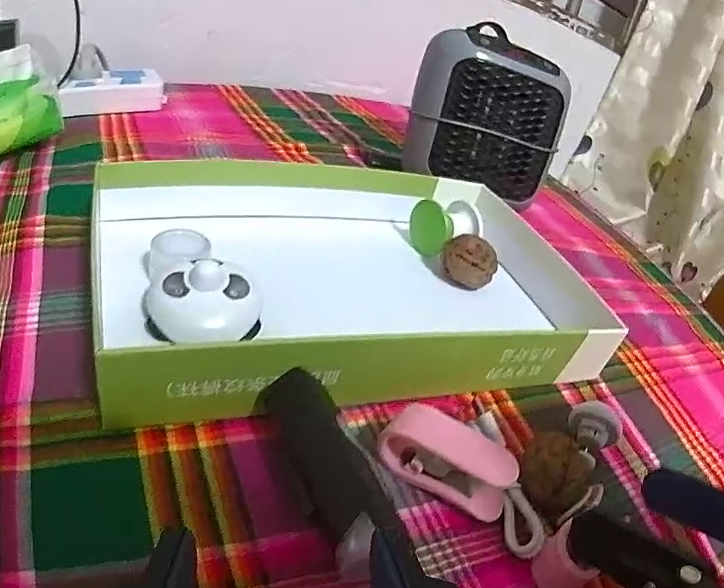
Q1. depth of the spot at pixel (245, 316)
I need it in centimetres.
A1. roughly 19.8 centimetres

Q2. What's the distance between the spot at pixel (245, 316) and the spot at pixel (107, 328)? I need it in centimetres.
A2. roughly 5.6 centimetres

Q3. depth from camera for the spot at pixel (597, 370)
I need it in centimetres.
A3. roughly 25.5 centimetres

